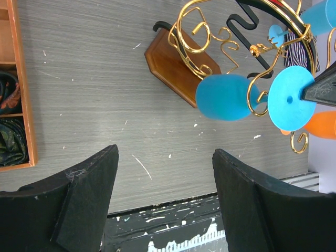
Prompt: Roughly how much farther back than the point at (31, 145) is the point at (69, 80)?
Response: approximately 0.065 metres

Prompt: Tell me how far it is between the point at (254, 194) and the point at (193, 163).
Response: approximately 0.471 metres

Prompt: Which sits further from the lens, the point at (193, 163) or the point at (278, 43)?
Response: the point at (278, 43)

